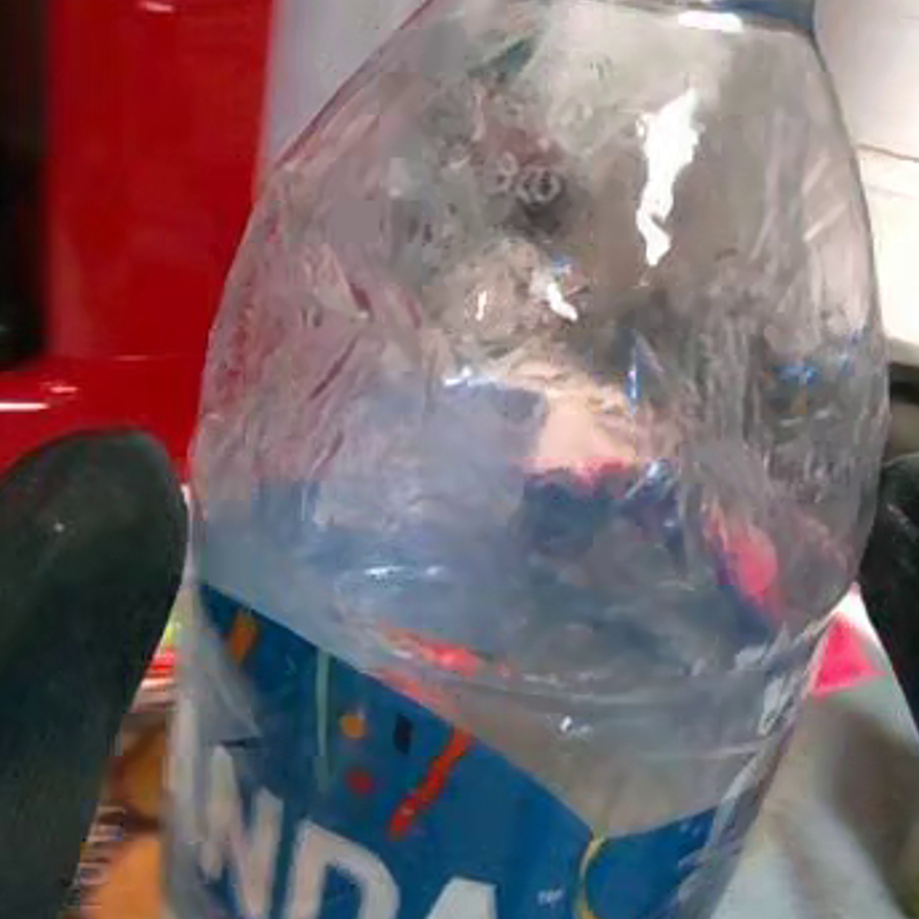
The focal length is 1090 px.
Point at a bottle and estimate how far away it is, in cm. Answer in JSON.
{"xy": [407, 693], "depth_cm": 8.5}
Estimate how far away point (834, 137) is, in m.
0.09
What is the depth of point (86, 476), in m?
0.09
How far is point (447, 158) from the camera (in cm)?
8.7
